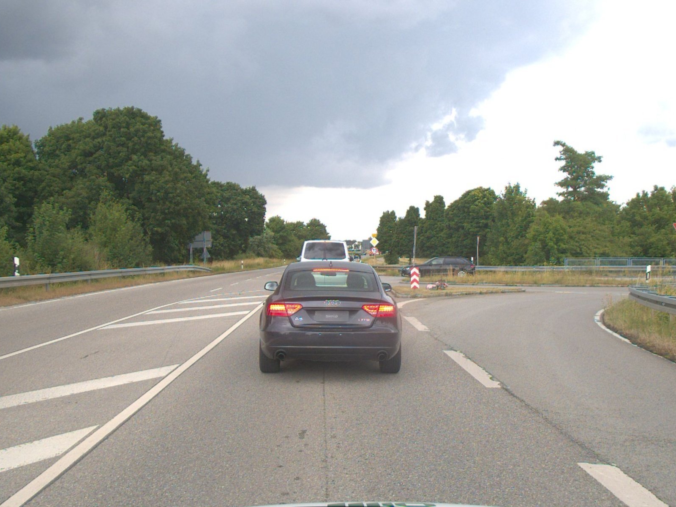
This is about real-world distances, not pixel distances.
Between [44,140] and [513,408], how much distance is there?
5706 centimetres

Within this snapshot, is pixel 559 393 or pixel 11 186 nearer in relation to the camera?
pixel 559 393

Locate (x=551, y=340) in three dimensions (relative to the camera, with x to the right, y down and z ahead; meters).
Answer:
(3.87, 1.51, 12.34)

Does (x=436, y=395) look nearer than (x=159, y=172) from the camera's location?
Yes

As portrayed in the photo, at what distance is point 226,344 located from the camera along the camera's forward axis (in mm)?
11515

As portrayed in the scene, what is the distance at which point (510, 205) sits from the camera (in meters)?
70.0

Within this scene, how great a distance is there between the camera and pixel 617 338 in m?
12.8

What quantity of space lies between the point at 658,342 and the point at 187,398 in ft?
28.2

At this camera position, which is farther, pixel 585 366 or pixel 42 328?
pixel 42 328

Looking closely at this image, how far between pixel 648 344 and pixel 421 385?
5977mm

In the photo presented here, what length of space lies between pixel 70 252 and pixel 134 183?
2394cm

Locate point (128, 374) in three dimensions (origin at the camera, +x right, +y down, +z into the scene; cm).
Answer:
(-262, 144, 856)

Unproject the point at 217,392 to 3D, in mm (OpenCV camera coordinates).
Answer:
(-1338, 1467, 7582)

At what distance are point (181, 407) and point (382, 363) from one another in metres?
2.48

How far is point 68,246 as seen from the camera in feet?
94.9

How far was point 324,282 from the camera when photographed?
8016 mm

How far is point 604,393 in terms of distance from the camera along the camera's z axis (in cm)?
753

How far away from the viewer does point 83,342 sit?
11657 mm

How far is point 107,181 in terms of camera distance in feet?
159

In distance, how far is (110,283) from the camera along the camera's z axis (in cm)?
2963

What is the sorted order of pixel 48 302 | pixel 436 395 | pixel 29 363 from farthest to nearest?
pixel 48 302, pixel 29 363, pixel 436 395

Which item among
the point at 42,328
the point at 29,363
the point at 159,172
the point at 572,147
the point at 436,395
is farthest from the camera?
the point at 572,147

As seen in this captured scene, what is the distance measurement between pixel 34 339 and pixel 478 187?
233 feet
